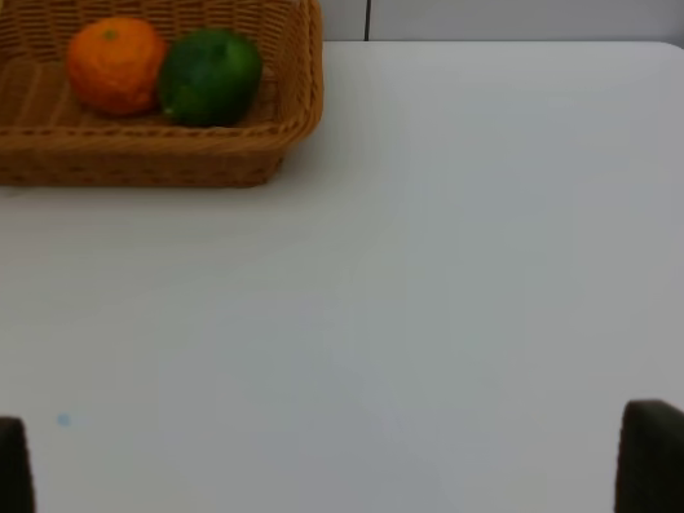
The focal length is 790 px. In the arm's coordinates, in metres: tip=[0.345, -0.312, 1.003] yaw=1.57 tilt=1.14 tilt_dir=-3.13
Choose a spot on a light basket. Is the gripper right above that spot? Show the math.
Light basket: pixel (117, 157)
Going straight down, the gripper lands: below the picture
Error right in the picture: about -0.113 m
Error up in the picture: about 0.333 m
Picture right, in the arm's axes = (cos(yaw), sin(yaw)) = (cos(1.57), sin(1.57)) = (0.001, 1.000)
Picture up, in the arm's axes = (-sin(yaw), cos(yaw)) = (-1.000, 0.001)
Move = error right * picture right + error up * picture up = -0.113 * (0.001, 1.000) + 0.333 * (-1.000, 0.001) = (-0.333, -0.113) m
Target = tip + move = (0.345, -0.312) + (-0.333, -0.113) = (0.012, -0.425) m
Distance to move = sqrt((-0.333)^2 + (-0.113)^2) = 0.352 m
Lined up (within 0.02 m)? 0.352 >= 0.02, so no
